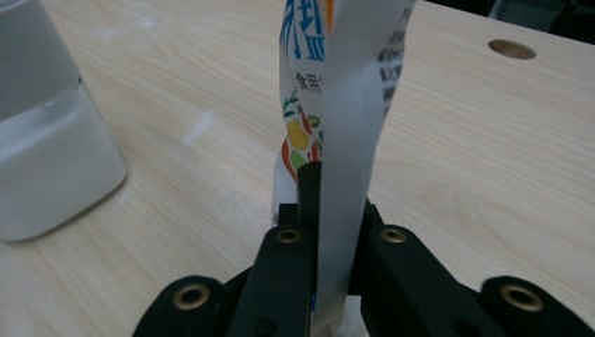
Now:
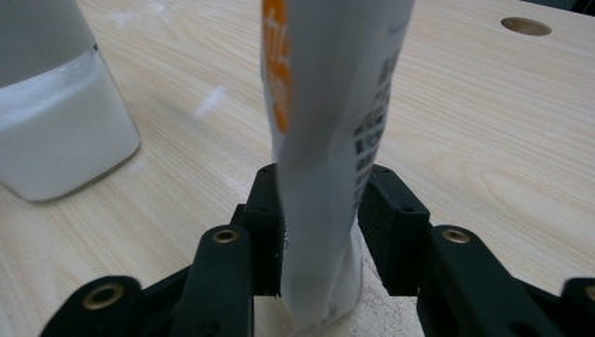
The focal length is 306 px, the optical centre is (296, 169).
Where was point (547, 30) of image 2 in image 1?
[532, 53]
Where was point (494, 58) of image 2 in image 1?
[483, 82]
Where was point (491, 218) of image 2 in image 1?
[487, 254]
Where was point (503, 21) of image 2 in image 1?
[490, 44]
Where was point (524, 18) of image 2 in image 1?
[509, 41]
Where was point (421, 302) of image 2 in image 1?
on the gripper
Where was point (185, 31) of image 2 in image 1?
[174, 49]
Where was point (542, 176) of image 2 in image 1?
[534, 208]
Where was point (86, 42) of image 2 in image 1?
[70, 76]
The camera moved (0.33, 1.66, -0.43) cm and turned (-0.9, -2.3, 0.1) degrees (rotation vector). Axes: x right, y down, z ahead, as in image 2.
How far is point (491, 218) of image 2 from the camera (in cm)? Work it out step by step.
In image 1: (487, 254)
Lens distortion: small
Without the rotation = (487, 254) rotated by (0.9, 2.3, -0.1) degrees = (504, 251)
Shift in y = 251 - 218 = 33 px
Pixels from centre = 251 - 169 = 82 px
Depth = (focal length · move down - pixels from centre · move ahead) / shift = (306 · 1.66 - 82 · (-0.43)) / 33 = (507.96 - (-35.26)) / 33 = 543.22 / 33 = 16.5 cm
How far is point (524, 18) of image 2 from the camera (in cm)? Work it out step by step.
In image 1: (509, 41)
Lens distortion: small
Without the rotation = (509, 41) rotated by (0.9, 2.3, -0.1) degrees = (529, 31)
Shift in y = 31 - 18 = 13 px
Pixels from centre = 31 - 169 = -138 px
Depth = (focal length · move down - pixels from centre · move ahead) / shift = (306 · 1.66 - (-138) · (-0.43)) / 13 = (507.96 - 59.34) / 13 = 448.62 / 13 = 34.5 cm
